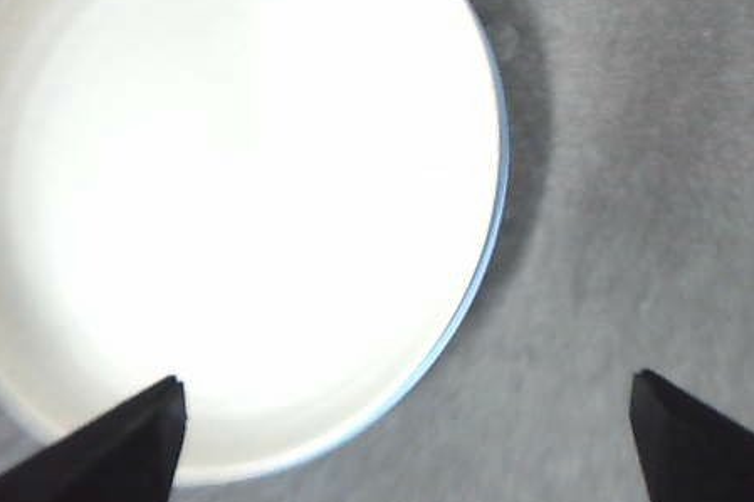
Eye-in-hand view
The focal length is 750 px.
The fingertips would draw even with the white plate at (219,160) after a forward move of 166mm.
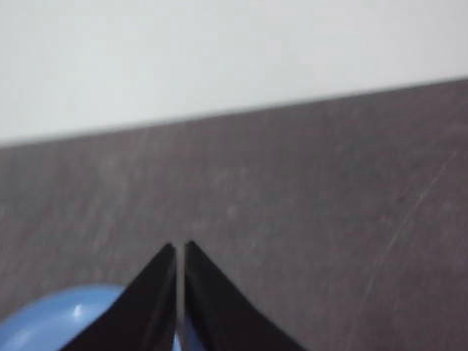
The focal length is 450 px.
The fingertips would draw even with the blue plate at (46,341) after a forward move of 223mm.
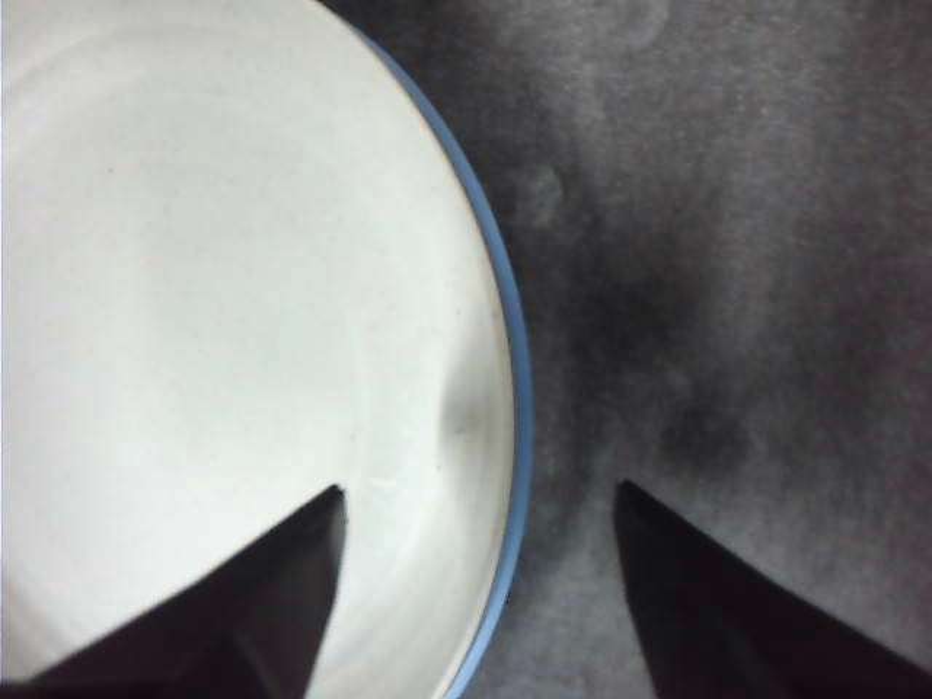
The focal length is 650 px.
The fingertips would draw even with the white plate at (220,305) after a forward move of 56mm.
